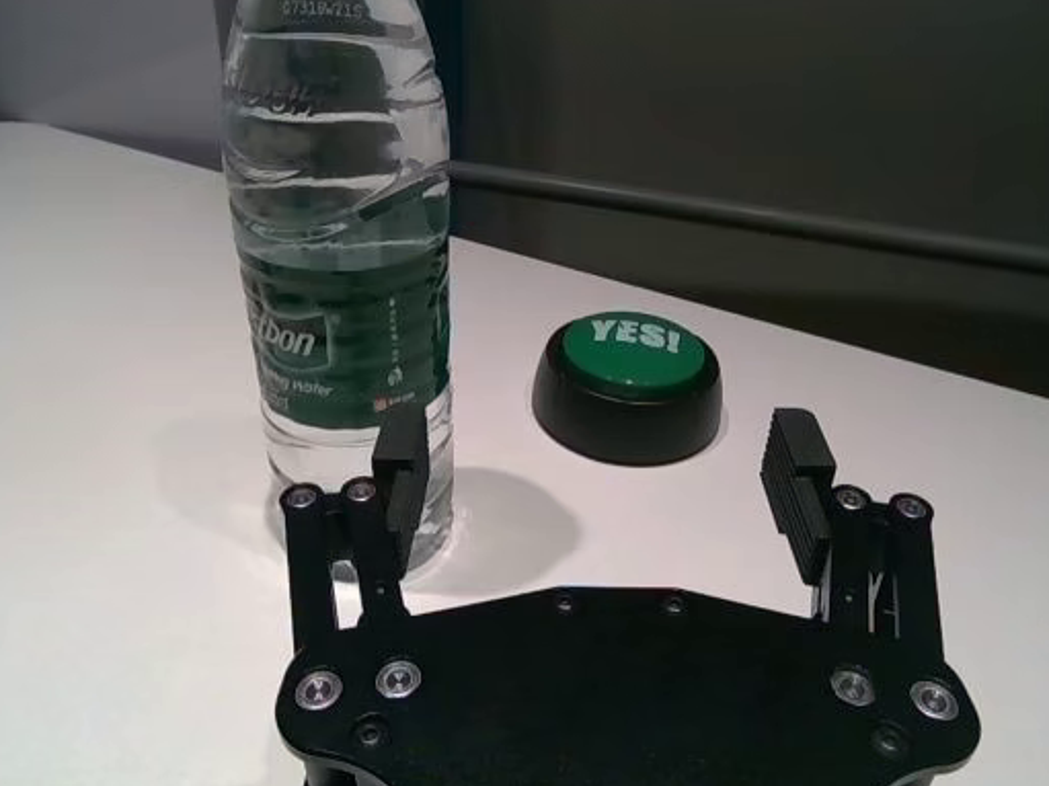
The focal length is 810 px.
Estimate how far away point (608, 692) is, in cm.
10.1
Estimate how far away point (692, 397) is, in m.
0.343
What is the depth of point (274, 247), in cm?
20.8
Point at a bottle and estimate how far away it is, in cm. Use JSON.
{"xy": [337, 126], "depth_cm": 18.6}
